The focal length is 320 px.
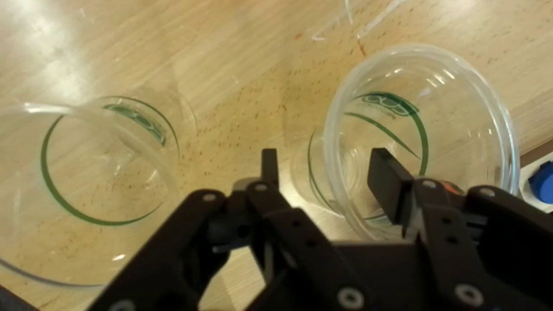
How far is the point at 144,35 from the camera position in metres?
0.205

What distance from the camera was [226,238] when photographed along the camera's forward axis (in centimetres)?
11.6

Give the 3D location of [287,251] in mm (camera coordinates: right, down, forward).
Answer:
(2, 27, 85)

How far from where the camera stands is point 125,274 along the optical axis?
8.2 centimetres

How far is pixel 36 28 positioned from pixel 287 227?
21.4cm

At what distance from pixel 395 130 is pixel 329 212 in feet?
0.294

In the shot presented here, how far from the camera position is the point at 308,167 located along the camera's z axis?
0.255m

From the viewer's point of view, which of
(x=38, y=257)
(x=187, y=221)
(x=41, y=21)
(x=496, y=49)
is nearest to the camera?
(x=187, y=221)

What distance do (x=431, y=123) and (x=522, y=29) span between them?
0.277 feet

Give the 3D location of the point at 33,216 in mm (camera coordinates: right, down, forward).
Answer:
(-203, 53, 261)

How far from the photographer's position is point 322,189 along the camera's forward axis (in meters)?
0.265

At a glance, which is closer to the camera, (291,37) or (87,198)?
(291,37)

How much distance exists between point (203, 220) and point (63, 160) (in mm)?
194

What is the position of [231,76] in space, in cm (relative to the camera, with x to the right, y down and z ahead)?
(-3.3, -5.2, 22.0)

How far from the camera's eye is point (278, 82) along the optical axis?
0.223m

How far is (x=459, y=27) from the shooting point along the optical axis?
214 mm

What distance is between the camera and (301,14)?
20.5 centimetres

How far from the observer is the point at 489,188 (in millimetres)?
124

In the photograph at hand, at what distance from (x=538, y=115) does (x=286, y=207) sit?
9.71 inches

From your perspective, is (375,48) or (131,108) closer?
(131,108)

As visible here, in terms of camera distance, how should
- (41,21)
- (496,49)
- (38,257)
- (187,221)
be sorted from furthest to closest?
(38,257) > (496,49) > (41,21) > (187,221)

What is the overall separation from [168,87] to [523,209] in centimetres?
20.7
